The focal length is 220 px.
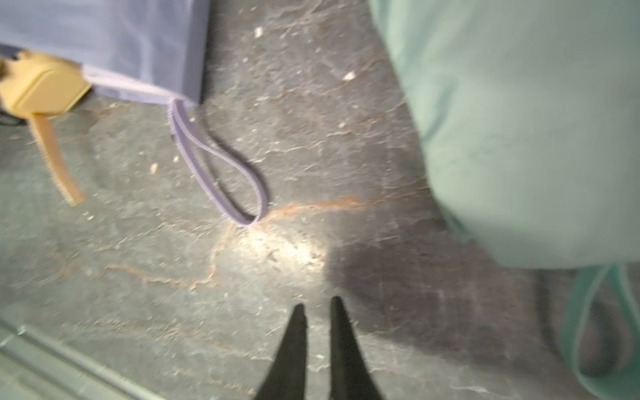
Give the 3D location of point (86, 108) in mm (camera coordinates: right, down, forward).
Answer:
(-160, -55, 156)

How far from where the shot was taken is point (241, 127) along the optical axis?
0.125 m

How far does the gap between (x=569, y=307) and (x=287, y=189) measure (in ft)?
0.431

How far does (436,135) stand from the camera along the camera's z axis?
0.244ft

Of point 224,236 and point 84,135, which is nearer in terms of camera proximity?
point 224,236

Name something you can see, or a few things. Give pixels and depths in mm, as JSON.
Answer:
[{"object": "counter", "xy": [139, 264], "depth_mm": 157}]

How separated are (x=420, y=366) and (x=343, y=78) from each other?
137 mm

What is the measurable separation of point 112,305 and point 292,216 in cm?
16.5

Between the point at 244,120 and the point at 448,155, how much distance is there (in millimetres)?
100

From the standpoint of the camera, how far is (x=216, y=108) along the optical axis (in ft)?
0.419

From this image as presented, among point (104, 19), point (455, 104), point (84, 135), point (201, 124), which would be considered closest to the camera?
point (455, 104)

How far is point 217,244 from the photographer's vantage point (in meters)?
0.137

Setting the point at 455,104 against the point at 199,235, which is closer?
the point at 455,104

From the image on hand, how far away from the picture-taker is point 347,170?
111mm

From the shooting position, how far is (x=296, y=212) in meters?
0.121

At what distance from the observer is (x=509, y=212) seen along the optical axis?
0.068 m

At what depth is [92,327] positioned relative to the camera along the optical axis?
0.588 feet

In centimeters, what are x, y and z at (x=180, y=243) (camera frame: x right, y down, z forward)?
(-8.7, 3.0, 14.5)
